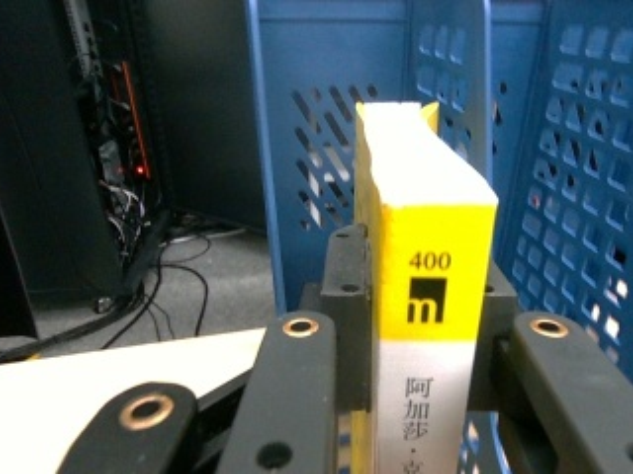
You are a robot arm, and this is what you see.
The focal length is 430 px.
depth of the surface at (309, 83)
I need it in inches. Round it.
9 in
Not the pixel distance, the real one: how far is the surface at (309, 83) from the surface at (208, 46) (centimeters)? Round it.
142 cm
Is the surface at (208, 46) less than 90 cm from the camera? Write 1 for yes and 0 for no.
0
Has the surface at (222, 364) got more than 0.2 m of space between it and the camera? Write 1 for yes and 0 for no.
1
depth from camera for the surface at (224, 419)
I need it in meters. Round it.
0.07 m
